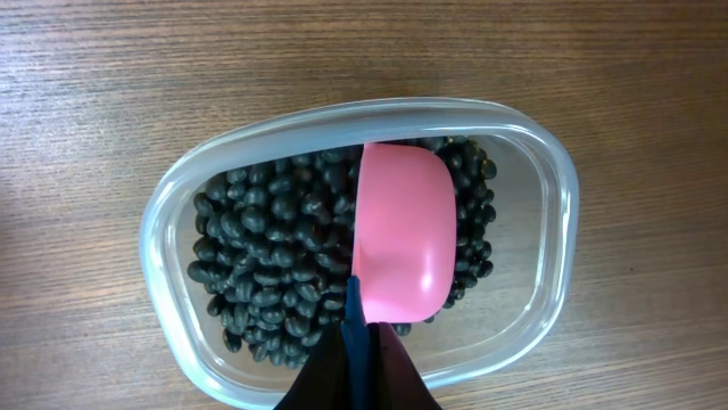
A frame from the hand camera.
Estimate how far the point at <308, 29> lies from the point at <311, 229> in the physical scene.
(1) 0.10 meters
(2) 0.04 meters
1
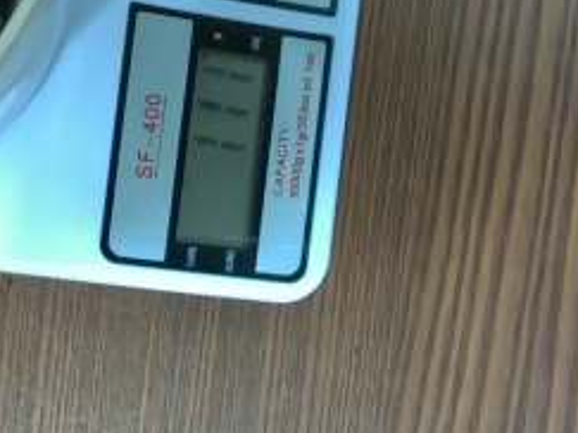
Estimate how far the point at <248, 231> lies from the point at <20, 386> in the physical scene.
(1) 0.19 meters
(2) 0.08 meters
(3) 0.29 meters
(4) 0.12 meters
2
